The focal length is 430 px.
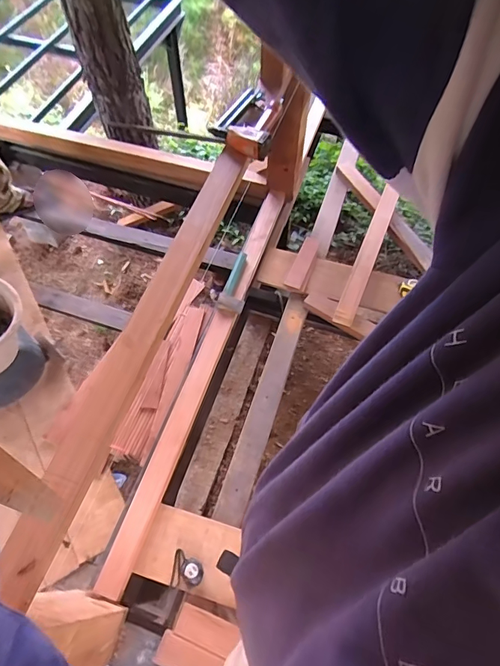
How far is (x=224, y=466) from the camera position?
2206 mm

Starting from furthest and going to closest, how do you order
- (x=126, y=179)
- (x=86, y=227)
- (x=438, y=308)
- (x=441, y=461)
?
(x=126, y=179) > (x=86, y=227) > (x=438, y=308) > (x=441, y=461)

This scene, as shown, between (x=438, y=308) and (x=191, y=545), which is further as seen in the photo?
(x=191, y=545)

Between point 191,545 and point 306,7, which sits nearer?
point 306,7

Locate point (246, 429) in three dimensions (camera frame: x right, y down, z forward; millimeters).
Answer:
(-11, 317, 1413)

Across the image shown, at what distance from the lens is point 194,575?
1148 mm

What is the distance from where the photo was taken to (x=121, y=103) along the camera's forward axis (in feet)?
8.222

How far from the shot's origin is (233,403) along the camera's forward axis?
2.367m

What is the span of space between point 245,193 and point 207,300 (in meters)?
0.833

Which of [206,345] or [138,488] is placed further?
[206,345]

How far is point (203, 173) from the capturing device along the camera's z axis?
2177 millimetres

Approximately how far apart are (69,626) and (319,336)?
80.98 inches

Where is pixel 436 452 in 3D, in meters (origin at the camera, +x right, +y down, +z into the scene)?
(0.084, 0.054, 0.194)

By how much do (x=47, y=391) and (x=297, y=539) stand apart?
150.0 centimetres

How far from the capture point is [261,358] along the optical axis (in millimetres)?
2531

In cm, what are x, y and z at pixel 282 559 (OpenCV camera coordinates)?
(2.2, 15.5, 29.3)

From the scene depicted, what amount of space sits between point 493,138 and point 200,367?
1.404 m

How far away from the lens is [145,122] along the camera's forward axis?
2.628m

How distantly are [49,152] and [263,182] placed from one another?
1.299 metres

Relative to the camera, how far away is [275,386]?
1.465 meters

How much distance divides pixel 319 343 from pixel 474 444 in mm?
2450

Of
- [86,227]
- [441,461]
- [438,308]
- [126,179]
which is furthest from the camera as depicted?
[126,179]

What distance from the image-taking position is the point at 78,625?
0.792 metres
